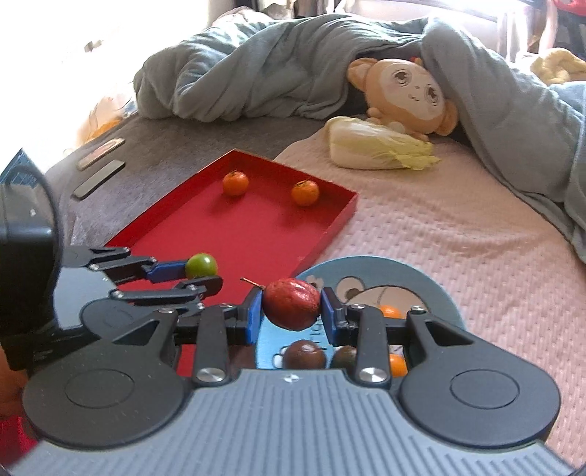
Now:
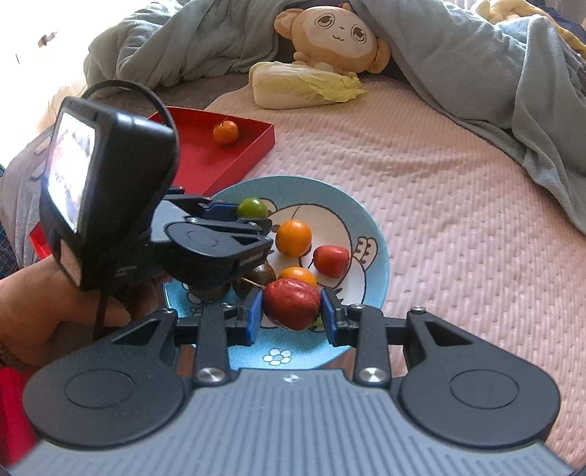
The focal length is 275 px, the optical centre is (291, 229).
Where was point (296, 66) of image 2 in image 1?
[374, 125]
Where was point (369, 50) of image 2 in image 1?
[440, 112]
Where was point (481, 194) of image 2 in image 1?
[537, 275]
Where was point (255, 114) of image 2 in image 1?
[332, 172]
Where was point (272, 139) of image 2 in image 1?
[354, 206]
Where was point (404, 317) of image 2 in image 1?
hidden
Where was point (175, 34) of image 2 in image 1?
[241, 67]
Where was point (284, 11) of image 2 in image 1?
[357, 59]
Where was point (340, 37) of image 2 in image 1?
[416, 97]
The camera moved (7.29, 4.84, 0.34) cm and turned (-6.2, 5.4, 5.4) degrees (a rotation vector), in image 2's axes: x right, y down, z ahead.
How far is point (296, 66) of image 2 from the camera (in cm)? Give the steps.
Same point in image 1: (374, 125)
Lens distortion: too large to triangulate
Depth ~ 40.4 cm
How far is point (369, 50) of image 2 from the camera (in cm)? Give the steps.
Same point in image 1: (440, 112)
Lens distortion: too large to triangulate
Depth ~ 43.4 cm
